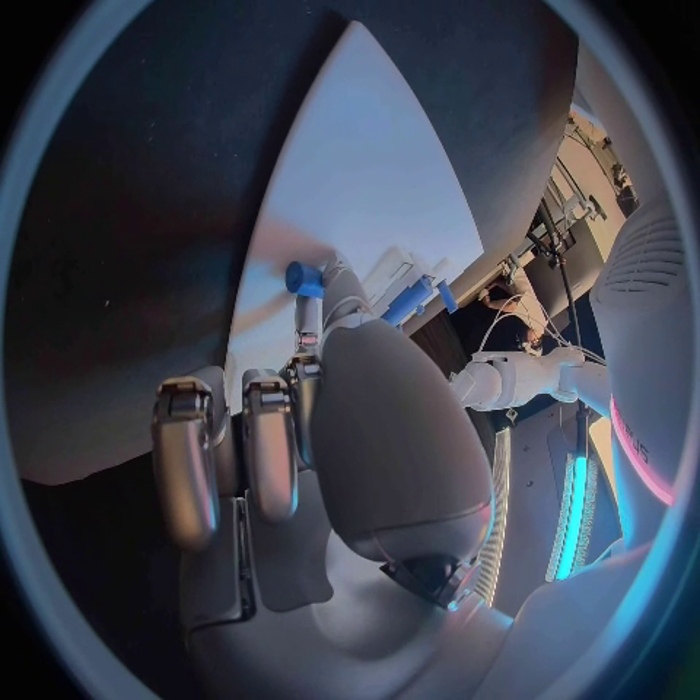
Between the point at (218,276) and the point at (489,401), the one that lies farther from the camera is the point at (489,401).
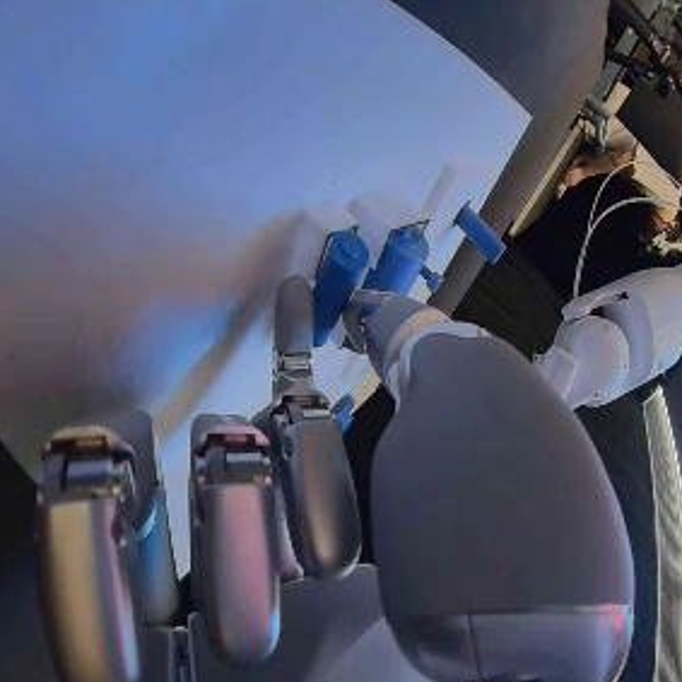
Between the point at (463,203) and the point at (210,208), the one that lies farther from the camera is the point at (463,203).
